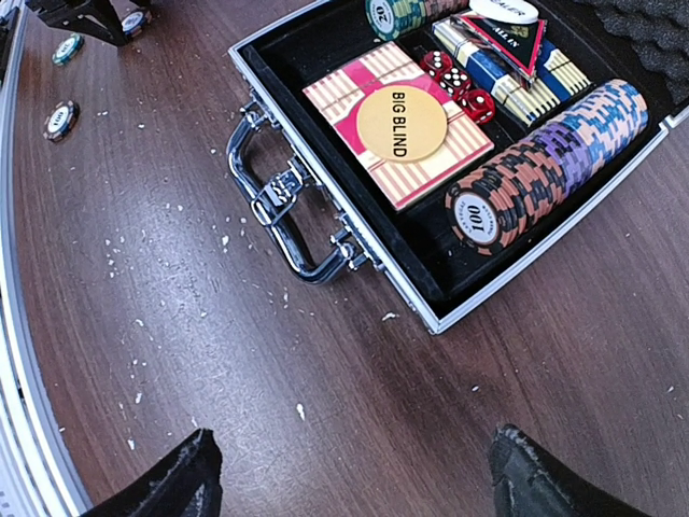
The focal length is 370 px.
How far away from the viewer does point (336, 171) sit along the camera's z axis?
167mm

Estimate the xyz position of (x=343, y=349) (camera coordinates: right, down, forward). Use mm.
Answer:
(-3, 48, 186)

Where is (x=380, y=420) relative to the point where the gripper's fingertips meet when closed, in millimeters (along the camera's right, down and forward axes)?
(14, 31, 84)

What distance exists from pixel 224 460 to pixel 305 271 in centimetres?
11.8

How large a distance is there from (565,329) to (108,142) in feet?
1.102

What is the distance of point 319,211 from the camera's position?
202 mm

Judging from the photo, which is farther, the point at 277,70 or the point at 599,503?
the point at 277,70

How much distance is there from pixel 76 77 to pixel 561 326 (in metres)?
0.441

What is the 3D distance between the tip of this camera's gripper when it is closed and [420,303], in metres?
0.077

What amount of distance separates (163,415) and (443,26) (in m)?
0.295

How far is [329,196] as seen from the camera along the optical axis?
17.4 centimetres

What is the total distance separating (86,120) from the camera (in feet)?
0.779

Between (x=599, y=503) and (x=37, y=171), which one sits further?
(x=37, y=171)

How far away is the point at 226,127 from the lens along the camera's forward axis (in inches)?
8.67

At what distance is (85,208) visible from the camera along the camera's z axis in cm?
21.8

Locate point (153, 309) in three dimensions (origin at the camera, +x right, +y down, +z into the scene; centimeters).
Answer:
(-11.9, 3.2, 19.8)

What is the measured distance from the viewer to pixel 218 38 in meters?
0.241

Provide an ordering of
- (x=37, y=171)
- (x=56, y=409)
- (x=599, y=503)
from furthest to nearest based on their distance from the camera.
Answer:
(x=37, y=171), (x=56, y=409), (x=599, y=503)

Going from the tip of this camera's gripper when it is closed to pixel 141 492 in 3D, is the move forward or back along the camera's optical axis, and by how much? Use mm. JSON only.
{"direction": "back", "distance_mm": 36}

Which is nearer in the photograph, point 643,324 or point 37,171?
point 643,324

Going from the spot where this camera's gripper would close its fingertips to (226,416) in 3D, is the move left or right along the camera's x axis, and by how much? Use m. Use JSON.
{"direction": "left", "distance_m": 0.070}

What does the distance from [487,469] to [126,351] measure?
0.731ft

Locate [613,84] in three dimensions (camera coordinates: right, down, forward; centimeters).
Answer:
(16.0, -10.4, 16.5)

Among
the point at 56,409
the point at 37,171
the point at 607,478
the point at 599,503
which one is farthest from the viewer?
the point at 37,171

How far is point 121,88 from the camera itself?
240mm

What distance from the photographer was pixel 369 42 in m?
0.221

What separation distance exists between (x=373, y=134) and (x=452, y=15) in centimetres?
10.6
